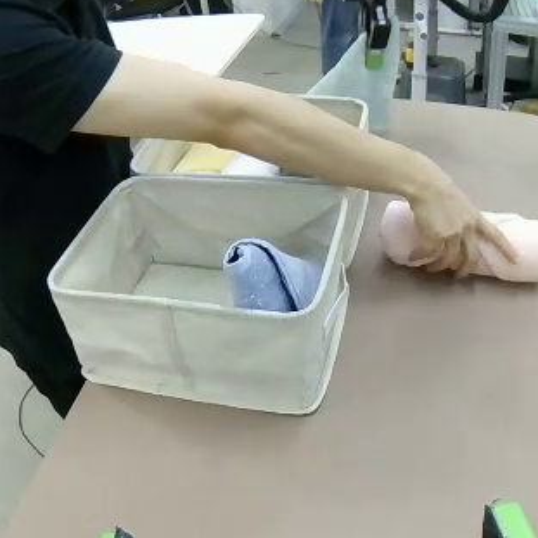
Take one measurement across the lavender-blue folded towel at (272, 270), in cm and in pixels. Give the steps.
Physical size ≈ 5.8 cm
Edges: (270, 310), (274, 248)
Size in the image = √((274 - 270)² + (310 - 248)²) = 62 px
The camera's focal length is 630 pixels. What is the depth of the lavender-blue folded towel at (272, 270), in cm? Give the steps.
Depth = focal length × physical size / size in the image = 630 × 5.8 / 62 = 58.9 cm
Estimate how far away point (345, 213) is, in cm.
64.9
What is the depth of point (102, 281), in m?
0.717
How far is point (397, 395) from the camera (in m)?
0.650
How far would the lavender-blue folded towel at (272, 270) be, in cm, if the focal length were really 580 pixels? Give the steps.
Depth = focal length × physical size / size in the image = 580 × 5.8 / 62 = 54.3 cm
